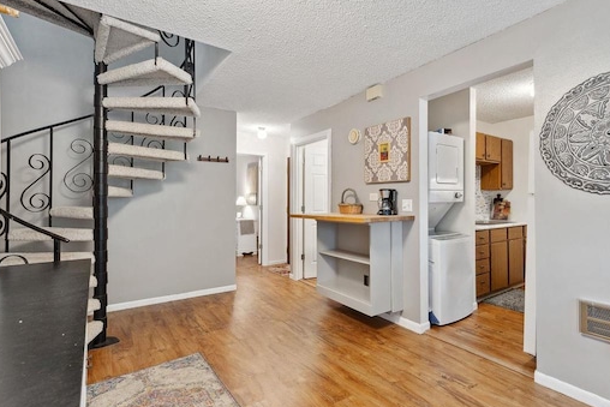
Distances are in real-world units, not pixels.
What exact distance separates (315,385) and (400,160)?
200 cm

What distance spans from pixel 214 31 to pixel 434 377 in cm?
279

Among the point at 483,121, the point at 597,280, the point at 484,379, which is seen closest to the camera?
the point at 597,280

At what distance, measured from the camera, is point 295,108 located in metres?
4.06

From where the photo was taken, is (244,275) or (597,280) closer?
(597,280)

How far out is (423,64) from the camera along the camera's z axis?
8.82ft

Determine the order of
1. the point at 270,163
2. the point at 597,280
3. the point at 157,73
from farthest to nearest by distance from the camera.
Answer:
the point at 270,163 → the point at 157,73 → the point at 597,280

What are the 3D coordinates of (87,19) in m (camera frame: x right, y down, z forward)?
(-1.85, -1.57, 2.91)

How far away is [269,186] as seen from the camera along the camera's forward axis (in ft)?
19.0

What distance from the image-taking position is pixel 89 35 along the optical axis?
303cm

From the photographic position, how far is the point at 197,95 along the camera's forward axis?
3654 mm

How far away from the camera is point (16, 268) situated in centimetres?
176

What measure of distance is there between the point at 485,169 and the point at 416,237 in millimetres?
2536

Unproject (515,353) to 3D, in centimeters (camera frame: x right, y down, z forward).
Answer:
(162, 115, 230)

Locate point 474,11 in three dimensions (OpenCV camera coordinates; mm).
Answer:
(1069, -1202, 1924)

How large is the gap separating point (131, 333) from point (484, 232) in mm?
3775

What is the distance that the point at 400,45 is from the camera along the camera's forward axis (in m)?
2.38

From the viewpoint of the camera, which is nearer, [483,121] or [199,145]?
[199,145]

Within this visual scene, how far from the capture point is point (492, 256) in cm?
364

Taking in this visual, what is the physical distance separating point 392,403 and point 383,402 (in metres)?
0.05

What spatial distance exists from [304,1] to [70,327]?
1.93 meters

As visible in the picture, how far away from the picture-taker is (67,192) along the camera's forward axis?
3328 mm

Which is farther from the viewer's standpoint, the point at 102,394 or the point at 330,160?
the point at 330,160
